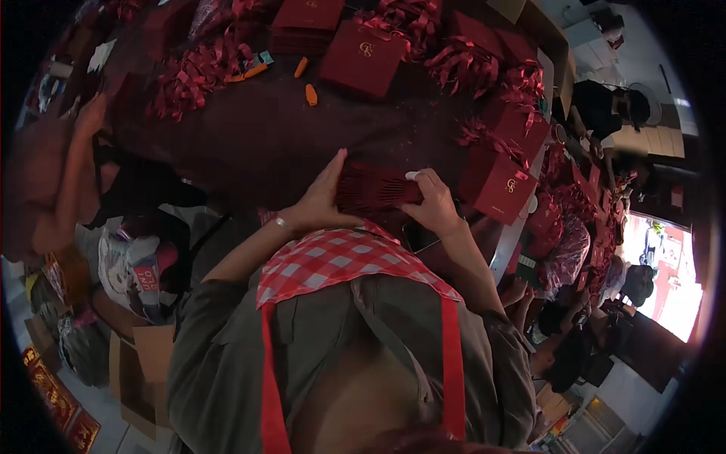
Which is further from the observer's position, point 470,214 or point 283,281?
point 470,214

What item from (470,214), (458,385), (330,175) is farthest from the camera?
(470,214)

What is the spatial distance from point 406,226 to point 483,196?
199mm

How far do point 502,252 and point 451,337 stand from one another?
0.557 metres

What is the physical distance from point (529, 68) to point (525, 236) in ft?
2.330

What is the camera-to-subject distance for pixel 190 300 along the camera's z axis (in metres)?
0.251

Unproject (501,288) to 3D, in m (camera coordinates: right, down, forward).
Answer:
(0.697, 0.273, 0.928)

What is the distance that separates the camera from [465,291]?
14.26 inches

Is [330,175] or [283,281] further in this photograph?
[330,175]

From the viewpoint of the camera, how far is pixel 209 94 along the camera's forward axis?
41.7cm

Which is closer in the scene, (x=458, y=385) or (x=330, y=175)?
(x=458, y=385)

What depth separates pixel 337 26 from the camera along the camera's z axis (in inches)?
13.05

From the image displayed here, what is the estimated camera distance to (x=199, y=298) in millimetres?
253

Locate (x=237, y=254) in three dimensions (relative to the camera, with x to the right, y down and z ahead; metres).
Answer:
(-0.193, 0.038, 0.340)

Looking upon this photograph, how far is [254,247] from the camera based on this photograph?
34.3 cm

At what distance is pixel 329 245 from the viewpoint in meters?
0.252

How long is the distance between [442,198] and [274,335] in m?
0.330

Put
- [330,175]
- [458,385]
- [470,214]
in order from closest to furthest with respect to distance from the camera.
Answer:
[458,385] < [330,175] < [470,214]

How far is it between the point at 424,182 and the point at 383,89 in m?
0.215

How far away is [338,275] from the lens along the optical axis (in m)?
0.196

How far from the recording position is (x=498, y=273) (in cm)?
61.6

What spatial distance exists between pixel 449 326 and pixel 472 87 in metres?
0.579

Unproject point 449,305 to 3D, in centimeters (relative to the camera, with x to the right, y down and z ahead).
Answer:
(9.1, 7.2, 20.4)
